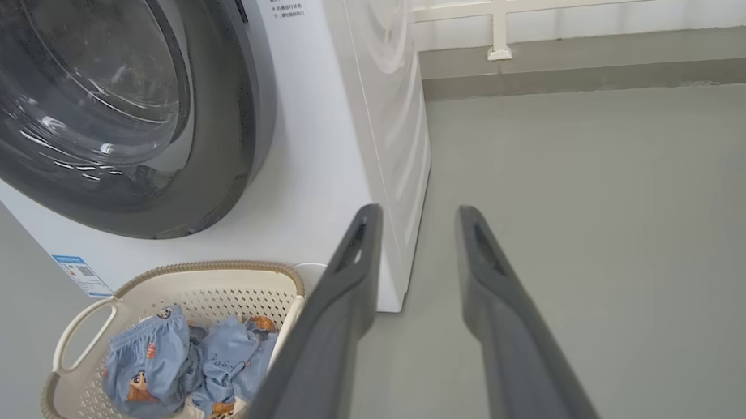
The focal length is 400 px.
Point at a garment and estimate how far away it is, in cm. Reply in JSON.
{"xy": [152, 371], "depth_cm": 46.6}
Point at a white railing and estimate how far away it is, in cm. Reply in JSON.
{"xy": [498, 6], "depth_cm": 109.7}
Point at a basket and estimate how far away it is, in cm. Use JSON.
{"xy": [220, 288], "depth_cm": 56.8}
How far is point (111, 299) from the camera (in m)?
0.521
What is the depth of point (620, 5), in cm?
116.7
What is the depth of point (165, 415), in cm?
48.2
